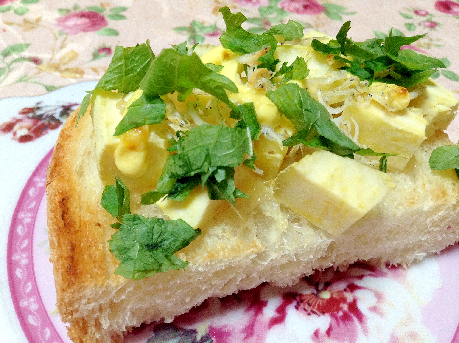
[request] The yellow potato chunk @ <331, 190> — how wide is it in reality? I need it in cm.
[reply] 1.7
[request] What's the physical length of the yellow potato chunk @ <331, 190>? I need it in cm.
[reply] 2.5
